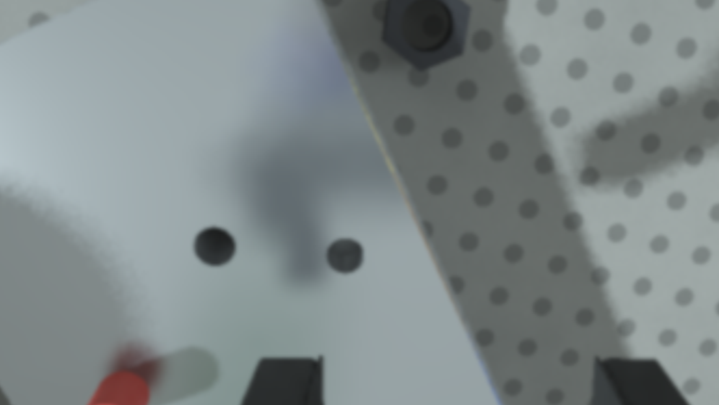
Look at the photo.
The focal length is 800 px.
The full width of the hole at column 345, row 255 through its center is 0.9 cm.
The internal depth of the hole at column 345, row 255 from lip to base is 1.2 cm.
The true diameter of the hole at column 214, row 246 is 0.9 cm.
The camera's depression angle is 74 degrees.
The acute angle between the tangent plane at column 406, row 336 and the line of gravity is 90 degrees.
